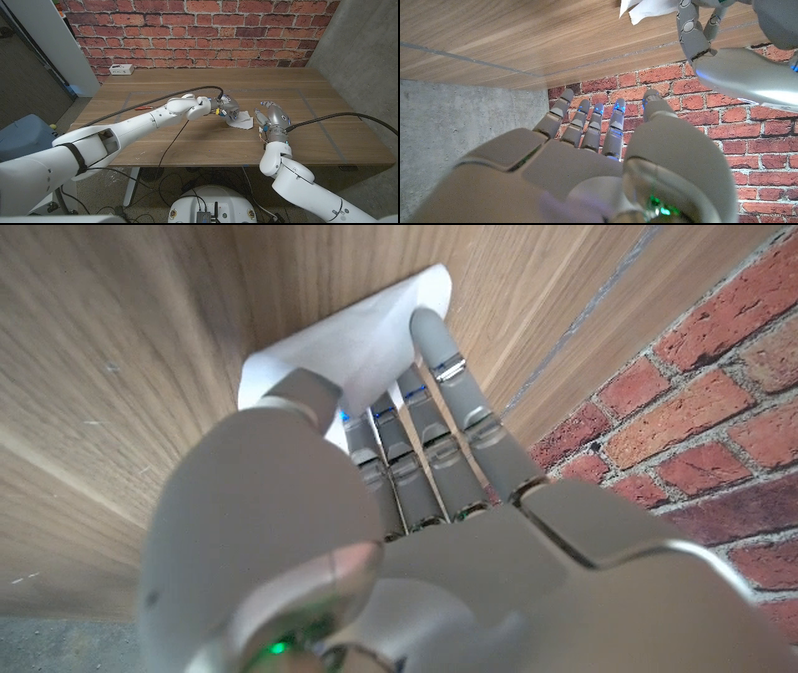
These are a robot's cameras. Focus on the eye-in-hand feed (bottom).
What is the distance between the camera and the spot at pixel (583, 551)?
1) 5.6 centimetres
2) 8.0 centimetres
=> 1
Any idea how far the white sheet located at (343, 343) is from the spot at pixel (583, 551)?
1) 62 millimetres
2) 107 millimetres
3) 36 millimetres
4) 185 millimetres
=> 2
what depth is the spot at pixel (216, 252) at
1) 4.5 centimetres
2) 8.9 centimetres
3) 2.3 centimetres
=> 2
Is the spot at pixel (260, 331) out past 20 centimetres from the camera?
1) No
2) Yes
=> 1
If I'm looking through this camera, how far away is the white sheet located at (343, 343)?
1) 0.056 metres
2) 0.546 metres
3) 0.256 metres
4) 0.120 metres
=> 4
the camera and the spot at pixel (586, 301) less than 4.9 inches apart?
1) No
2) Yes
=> 1
